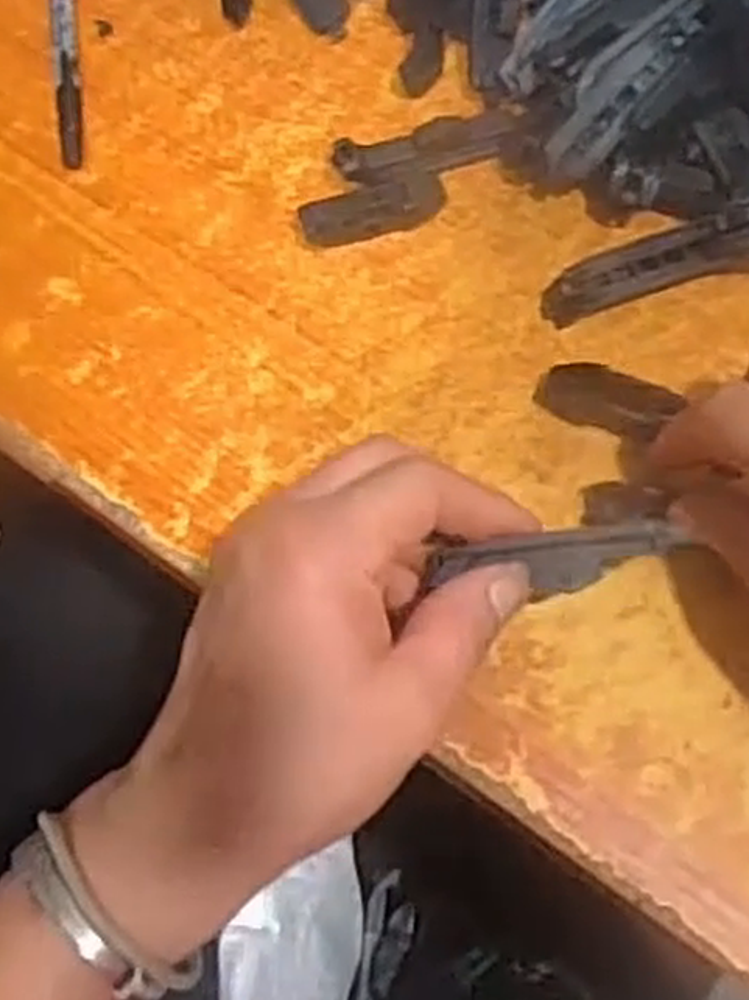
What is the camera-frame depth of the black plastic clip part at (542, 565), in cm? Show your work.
Opposite edges: (419, 576), (700, 541)
Real size parallel to the image plane ≈ 8.2 cm
Size in the image = √((700 − 419)² + (576 − 541)²) = 283 px
Focal length ≈ 1200 px
Distance = focal length × real size / size in the image = 1200 × 8.2 / 283 = 34.8 cm
